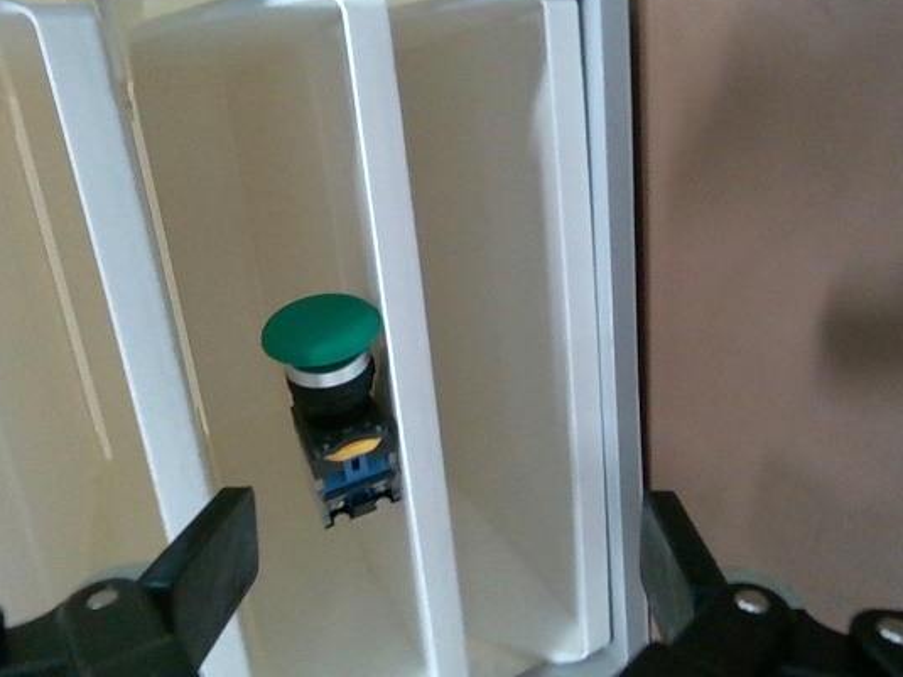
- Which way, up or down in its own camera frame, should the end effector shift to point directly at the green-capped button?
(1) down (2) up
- 2
